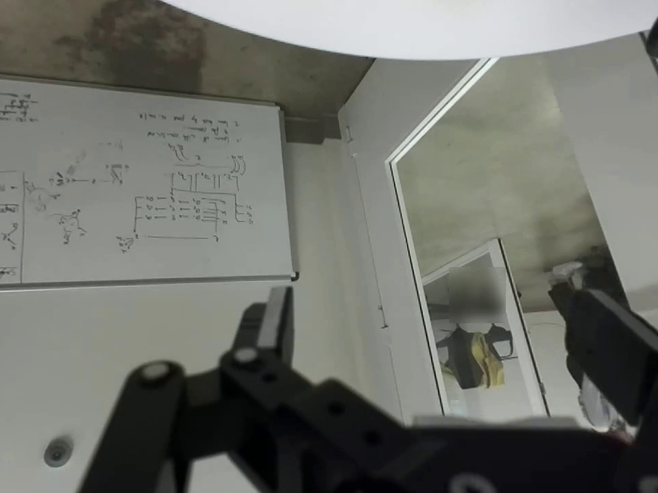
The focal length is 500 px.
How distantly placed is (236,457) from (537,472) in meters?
0.065

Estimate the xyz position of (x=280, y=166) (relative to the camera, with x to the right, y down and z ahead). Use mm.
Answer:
(-158, -262, 1652)

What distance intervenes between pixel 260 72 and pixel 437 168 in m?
0.999

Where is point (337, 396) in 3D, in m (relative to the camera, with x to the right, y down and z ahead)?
(0.002, 0.028, 0.094)

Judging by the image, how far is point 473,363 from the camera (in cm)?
435.5

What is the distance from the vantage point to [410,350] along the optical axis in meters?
1.335

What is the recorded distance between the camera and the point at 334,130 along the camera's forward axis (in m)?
1.837

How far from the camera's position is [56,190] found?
136.4 centimetres

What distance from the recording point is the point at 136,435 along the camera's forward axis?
9.0 centimetres

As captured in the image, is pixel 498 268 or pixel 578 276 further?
pixel 578 276

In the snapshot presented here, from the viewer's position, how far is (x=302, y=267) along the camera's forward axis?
157.1cm

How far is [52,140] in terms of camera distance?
1410 millimetres

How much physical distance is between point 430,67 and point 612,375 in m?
1.287

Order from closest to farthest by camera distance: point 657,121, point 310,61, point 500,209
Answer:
point 657,121 < point 310,61 < point 500,209

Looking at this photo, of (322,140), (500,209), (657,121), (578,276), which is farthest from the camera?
(578,276)

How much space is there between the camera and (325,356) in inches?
58.38

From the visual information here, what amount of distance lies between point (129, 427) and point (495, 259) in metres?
3.753

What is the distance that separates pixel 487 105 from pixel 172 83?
3.747 ft

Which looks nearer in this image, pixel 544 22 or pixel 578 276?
pixel 544 22

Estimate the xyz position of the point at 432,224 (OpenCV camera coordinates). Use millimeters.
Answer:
(593, -124, 2885)

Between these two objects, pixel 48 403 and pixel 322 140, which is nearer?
pixel 48 403

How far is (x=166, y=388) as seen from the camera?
0.334ft

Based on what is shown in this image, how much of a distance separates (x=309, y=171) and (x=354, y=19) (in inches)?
53.11
